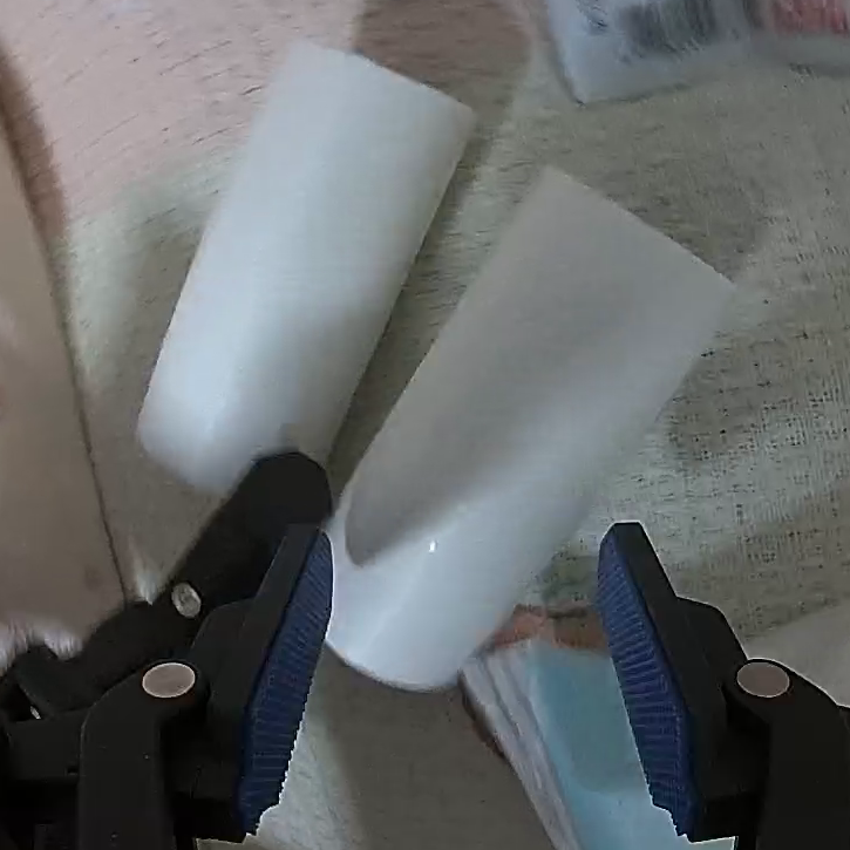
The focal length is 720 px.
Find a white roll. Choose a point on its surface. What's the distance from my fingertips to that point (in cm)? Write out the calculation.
Where the fingertips would meet: pixel (457, 544), depth ≈ 12.9 cm
White roll: pixel (349, 155), depth ≈ 12.7 cm
Forward = object depth − fingertip depth = 12.7 − 12.9 = -0.2 cm
Right of the fingertips ≈ -1.9 cm
Down from the fingertips ≈ -7.1 cm
Total distance = √(forward² + right² + down²) = √((-0.2)² + (-1.9)² + (-7.1)²) = 7.4 cm
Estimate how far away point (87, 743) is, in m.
0.063
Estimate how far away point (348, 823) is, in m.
0.172
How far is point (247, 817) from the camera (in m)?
0.065
